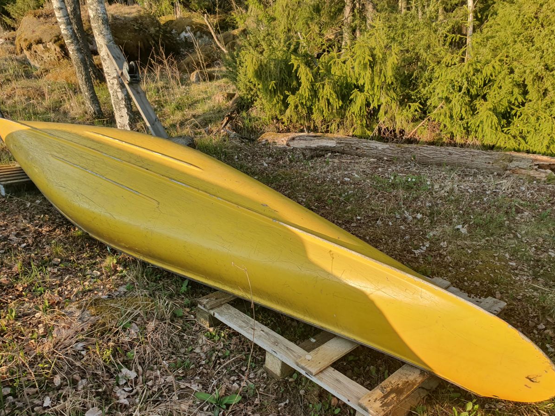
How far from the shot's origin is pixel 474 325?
1.76m

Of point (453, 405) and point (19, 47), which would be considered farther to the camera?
point (19, 47)

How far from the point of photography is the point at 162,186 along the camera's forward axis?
9.05ft

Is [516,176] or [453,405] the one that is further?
[516,176]

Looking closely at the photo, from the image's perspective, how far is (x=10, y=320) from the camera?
7.33 ft

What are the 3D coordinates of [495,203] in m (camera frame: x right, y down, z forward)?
(2.25, -0.05, 3.83)

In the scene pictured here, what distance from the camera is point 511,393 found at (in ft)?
5.80

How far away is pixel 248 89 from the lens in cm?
586

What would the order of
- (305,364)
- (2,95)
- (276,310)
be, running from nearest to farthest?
(305,364) → (276,310) → (2,95)

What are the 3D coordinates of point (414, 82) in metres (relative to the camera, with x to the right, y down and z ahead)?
(1.95, -1.78, 5.29)

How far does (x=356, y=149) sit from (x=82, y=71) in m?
4.34

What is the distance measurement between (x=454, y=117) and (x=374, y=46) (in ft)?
4.66

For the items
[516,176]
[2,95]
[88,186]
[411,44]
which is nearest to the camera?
[88,186]

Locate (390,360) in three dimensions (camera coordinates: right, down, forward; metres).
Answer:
(0.71, 0.95, 2.31)

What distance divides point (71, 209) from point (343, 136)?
3606 millimetres

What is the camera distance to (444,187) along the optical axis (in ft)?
13.4

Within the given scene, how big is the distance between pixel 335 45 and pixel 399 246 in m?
3.84

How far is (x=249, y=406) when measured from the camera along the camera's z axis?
198cm

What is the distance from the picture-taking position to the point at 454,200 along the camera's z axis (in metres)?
3.90

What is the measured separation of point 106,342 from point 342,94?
4436 millimetres

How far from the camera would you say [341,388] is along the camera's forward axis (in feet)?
5.95

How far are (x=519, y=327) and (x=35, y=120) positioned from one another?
6586mm

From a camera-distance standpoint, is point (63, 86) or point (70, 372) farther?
point (63, 86)
